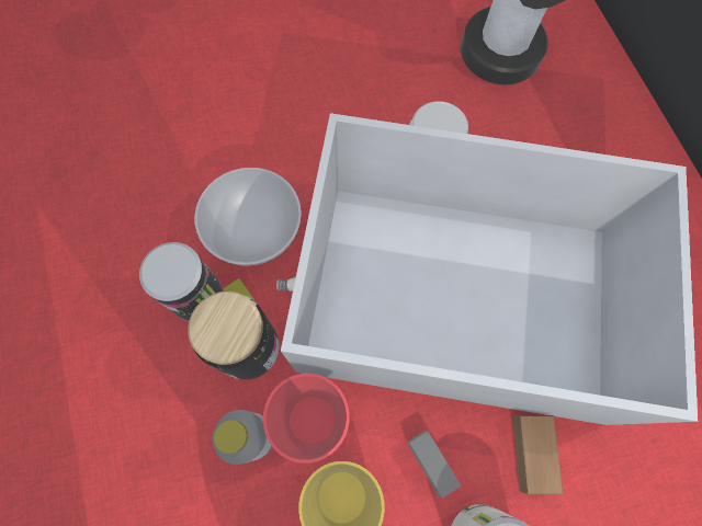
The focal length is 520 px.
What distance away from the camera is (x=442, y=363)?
0.640m

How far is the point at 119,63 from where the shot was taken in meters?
0.778

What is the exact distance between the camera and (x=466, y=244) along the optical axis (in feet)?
2.265

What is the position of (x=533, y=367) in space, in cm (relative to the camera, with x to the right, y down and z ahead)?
(22.6, 13.0, 64.0)

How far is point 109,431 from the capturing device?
612 mm

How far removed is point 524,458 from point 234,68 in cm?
66.4

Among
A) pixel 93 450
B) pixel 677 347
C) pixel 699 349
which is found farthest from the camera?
pixel 699 349

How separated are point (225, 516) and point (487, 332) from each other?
37.9 cm

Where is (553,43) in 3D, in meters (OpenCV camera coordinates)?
(0.314, -0.342, 0.802)

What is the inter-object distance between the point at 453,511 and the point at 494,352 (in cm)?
19.1

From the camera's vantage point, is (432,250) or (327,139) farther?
(432,250)

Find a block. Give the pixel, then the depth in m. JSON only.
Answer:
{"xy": [433, 464], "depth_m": 0.577}

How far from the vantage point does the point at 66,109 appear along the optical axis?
75.1cm

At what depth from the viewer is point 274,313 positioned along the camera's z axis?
0.660 metres

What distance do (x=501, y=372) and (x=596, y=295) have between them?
0.165m

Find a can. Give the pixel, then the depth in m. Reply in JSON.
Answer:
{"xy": [178, 278], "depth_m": 0.546}

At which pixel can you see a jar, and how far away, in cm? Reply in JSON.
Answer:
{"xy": [233, 335], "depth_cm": 51.5}

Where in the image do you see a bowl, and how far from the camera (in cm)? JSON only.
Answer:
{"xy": [248, 216], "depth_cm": 69.8}

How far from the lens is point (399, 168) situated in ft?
2.055

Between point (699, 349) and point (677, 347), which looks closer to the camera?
point (677, 347)

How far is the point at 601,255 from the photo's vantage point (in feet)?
2.258
